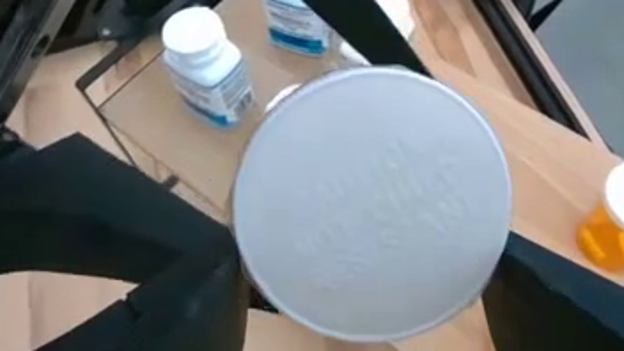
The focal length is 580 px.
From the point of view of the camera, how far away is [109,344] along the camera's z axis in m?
0.063

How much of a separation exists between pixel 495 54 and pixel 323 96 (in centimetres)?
57.4

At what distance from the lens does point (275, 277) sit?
0.307 ft

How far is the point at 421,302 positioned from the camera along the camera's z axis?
0.310 feet

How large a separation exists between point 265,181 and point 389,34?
4.5 centimetres

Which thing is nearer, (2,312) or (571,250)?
(571,250)

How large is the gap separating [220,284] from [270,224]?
1.4 cm

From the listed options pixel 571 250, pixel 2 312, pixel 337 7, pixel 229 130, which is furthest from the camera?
pixel 2 312

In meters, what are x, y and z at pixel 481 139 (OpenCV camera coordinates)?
(0.027, -0.006, 0.091)

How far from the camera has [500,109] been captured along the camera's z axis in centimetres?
41.2

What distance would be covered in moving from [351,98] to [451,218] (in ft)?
0.082

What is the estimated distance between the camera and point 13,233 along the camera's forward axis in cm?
11.6

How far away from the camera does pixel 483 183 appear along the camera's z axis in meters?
0.092

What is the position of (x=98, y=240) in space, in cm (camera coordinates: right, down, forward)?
(-4.5, 1.4, 12.3)

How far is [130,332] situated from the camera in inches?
2.59

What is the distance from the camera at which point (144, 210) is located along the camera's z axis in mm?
133

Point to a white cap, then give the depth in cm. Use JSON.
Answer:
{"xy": [374, 206], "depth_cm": 9.2}

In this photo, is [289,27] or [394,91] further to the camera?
[289,27]
